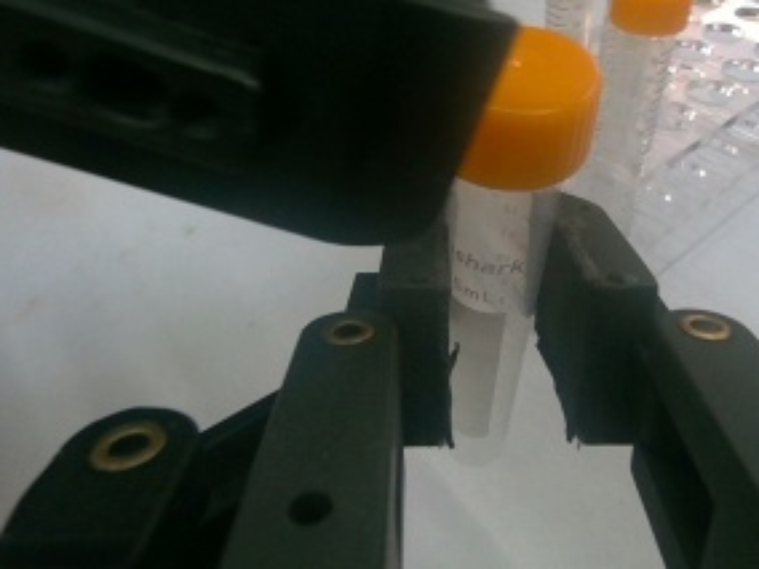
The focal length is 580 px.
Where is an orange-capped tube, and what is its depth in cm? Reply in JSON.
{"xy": [527, 150], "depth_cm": 6.7}
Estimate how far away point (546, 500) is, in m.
0.17
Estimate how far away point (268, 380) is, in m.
0.21
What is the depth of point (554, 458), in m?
0.18
